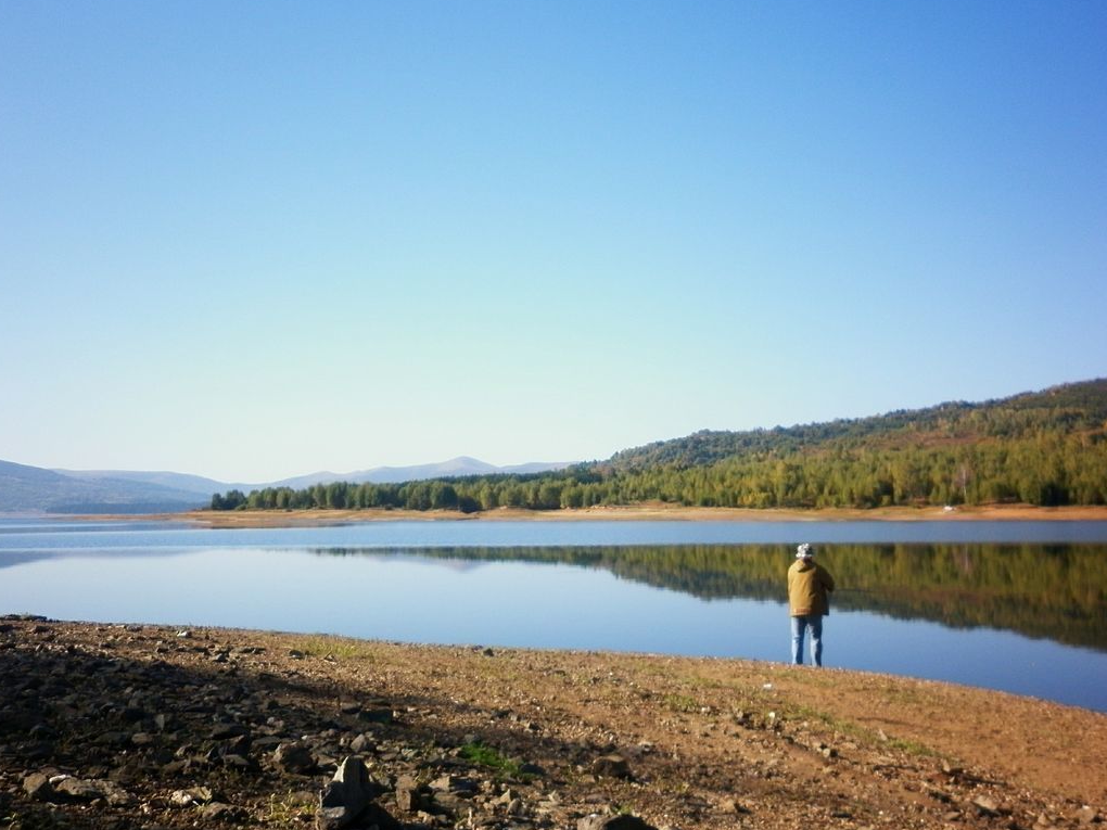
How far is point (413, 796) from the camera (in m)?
5.672
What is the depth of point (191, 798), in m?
5.086
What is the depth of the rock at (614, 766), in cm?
734.4
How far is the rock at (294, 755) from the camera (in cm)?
606.6
